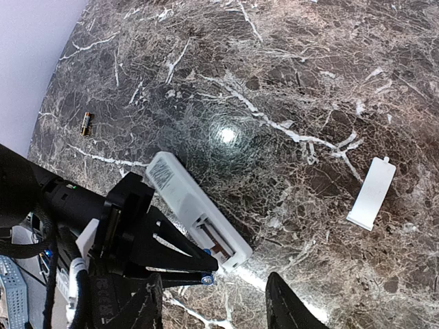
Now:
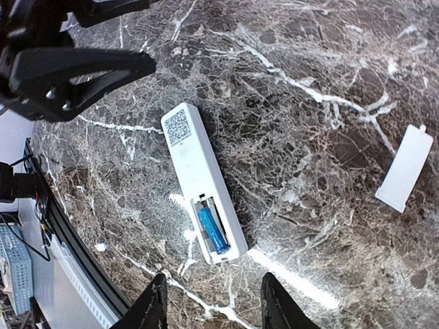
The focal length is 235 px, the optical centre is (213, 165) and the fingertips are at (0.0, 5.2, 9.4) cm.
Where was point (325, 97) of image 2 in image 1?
[302, 138]
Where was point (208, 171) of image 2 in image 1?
[204, 203]
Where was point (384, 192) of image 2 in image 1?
[354, 214]
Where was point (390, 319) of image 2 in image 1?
[369, 320]
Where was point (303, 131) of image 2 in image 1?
[284, 167]
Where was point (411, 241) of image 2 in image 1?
[380, 253]
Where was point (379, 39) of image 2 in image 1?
[349, 83]
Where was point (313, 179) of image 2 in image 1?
[293, 207]
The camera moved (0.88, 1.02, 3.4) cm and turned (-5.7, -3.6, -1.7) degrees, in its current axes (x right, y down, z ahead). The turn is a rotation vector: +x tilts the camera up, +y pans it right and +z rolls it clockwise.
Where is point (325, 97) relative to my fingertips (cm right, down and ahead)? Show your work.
Same point in image 1: (302, 138)
Lens distortion: too large to triangulate
Depth ≈ 16.8 cm
Right of the camera ≈ 9.0 cm
Down from the camera ≈ -5.4 cm
Offset = (right, down, depth) − fingertips = (9.0, -5.4, 16.8) − (0.0, 5.2, 9.4) = (9.0, -10.6, 7.4) cm
Would closing now pinch that exact spot? no
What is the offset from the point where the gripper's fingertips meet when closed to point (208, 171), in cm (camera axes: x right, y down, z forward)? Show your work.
Same point in image 1: (204, 203)
Lens distortion: small
Without the rotation = (204, 203) rotated by (5.7, 3.6, 1.7) degrees = (218, 179)
Disparity in x = 218 − 208 = 10 px
Pixels from centre = 218 − 213 = 5 px
Depth = (focal length × move right − pixels from centre × move ahead) / disparity = (235 × 0.88 − 5 × 3.4) / 10 = (206.8 − 17) / 10 = 189.8 / 10 = 19.0 cm
Right of the camera = (x − centre x) × depth / focal length = (208 − 213) × 19.0 / 235 = -0.4 cm
Down from the camera = (y − centre y) × depth / focal length = (171 − 165) × 19.0 / 235 = 0.5 cm
Offset = (right, down, depth) − fingertips = (-0.4, 0.5, 19.0) − (0.0, 5.2, 9.4) = (-0.4, -4.7, 9.6) cm
Would closing now pinch that exact spot? no
